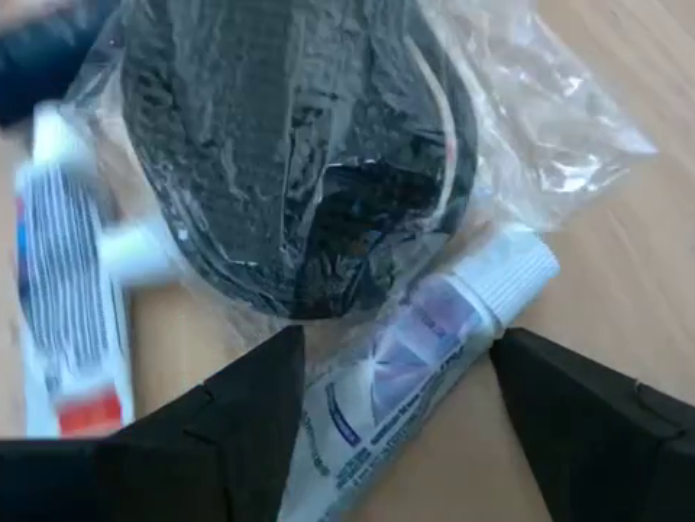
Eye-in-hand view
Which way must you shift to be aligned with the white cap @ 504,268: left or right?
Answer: right
